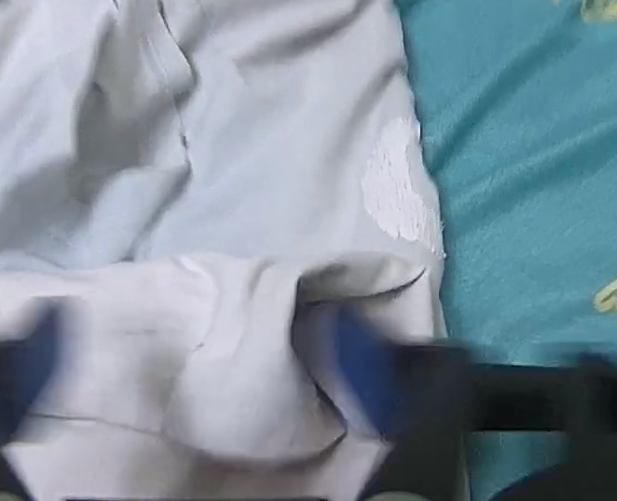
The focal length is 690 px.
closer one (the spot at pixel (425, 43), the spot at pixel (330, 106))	The spot at pixel (330, 106).
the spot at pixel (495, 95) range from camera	25.5 centimeters.
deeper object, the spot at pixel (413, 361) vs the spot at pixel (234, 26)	The spot at pixel (234, 26).
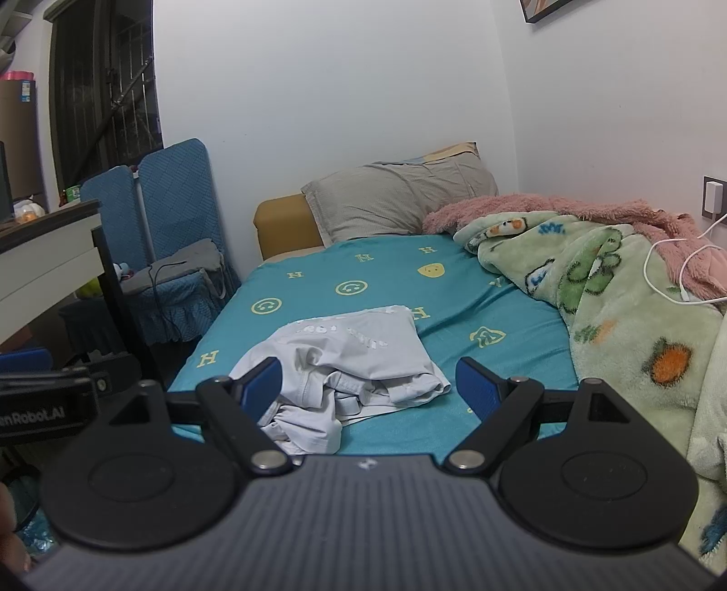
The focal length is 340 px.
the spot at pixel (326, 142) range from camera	128.5 centimeters.
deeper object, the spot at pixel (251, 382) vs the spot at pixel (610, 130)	The spot at pixel (610, 130).
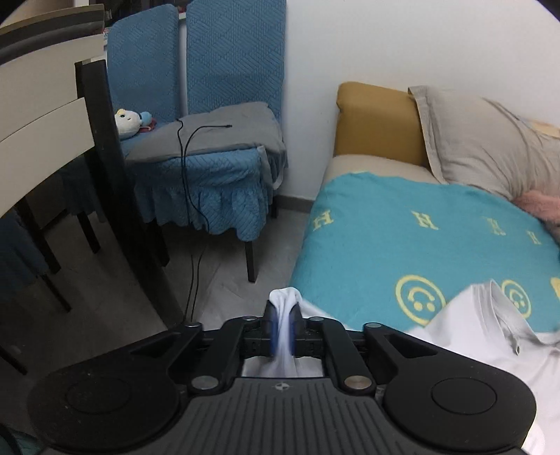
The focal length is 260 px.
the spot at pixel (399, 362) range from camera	6.6 centimeters.
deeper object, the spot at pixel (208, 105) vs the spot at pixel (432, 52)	The spot at pixel (208, 105).
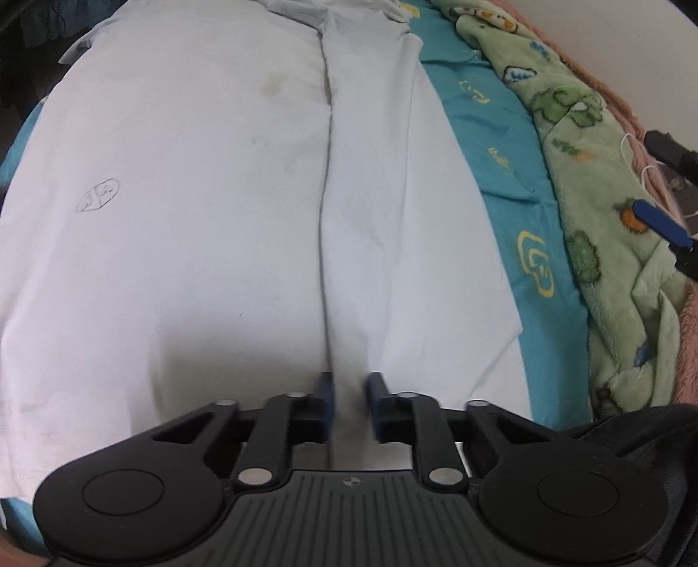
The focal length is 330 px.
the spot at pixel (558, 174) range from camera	40.4 centimeters.
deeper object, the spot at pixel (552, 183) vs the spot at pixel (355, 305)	The spot at pixel (552, 183).
